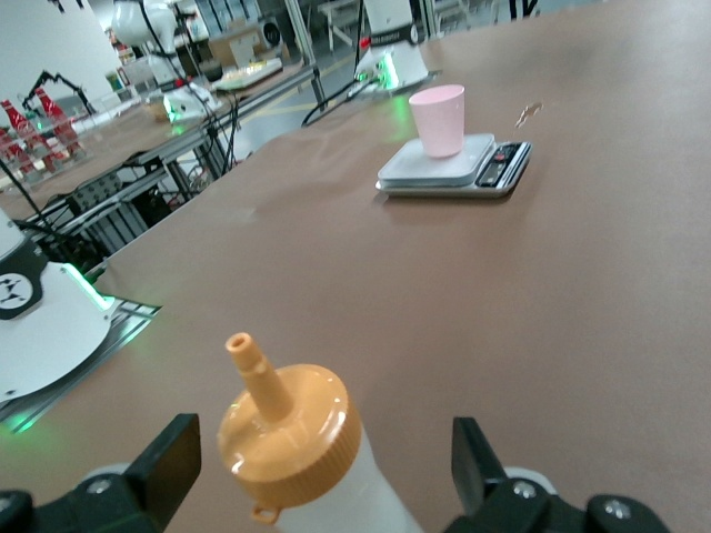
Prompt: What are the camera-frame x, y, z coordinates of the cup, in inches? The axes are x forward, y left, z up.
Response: 22.9, -4.3, 7.9

